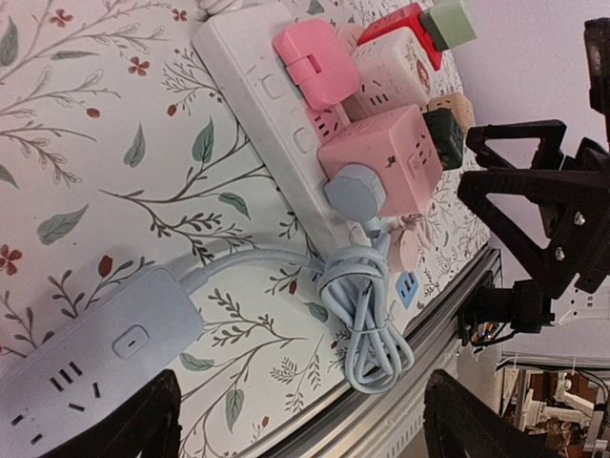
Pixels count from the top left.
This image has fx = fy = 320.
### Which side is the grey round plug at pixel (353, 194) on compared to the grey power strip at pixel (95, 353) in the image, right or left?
right

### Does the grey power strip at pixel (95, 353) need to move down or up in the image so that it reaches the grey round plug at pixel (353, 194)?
up

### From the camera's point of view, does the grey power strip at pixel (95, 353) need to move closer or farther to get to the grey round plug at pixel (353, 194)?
farther

